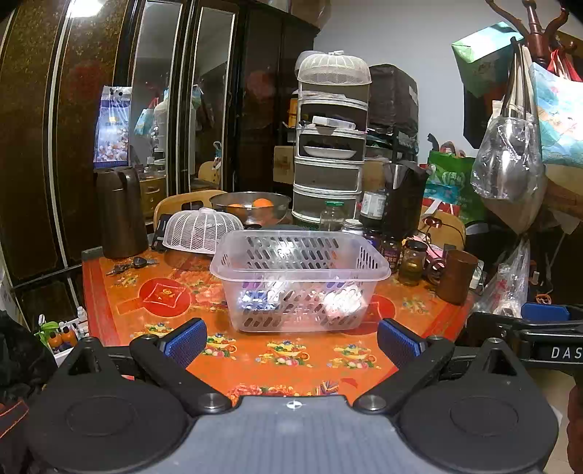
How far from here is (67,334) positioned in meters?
0.841

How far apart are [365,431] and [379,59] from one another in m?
1.829

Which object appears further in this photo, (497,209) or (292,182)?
(292,182)

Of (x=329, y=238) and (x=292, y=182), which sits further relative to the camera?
(x=292, y=182)

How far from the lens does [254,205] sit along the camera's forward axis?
103.6cm

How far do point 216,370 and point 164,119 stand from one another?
120.5 centimetres

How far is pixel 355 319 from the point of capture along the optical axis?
46.3 cm

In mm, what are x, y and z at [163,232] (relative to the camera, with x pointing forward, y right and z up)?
(747, -383, 75)

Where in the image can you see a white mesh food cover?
(200, 229)

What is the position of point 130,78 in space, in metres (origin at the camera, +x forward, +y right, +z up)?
(0.856, -0.720, 0.807)

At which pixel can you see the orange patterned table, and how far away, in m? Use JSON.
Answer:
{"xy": [291, 357], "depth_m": 0.408}

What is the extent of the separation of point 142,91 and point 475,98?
138.6cm

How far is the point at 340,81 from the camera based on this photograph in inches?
26.78

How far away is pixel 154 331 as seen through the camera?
1.414 feet

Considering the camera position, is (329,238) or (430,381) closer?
(430,381)

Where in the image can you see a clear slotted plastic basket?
[298, 277]

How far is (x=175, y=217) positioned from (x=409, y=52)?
1560 mm

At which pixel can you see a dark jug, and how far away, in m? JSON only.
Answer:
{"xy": [119, 211], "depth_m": 0.645}

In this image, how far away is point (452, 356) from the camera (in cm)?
8.3

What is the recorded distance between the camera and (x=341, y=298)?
16.99 inches

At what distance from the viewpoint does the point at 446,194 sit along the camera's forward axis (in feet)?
3.472
